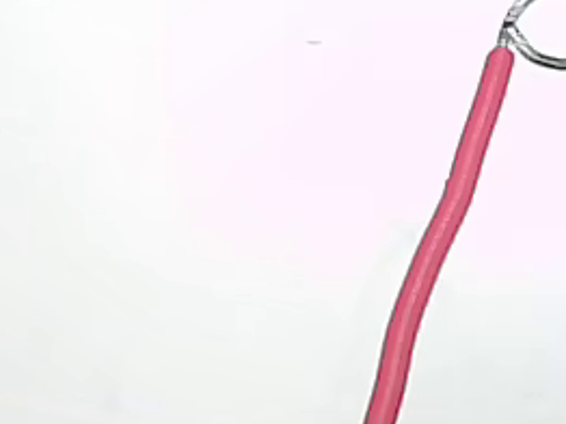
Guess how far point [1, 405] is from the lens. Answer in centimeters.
25.8 cm, roughly.
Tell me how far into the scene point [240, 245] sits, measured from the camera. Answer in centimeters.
Around 26.5 cm.
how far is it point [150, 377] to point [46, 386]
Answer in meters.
Just about 0.019 m.
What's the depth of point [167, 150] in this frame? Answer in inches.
About 10.8 in from the camera.
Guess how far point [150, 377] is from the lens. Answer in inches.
Around 10.1 in.
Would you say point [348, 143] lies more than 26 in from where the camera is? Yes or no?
No.
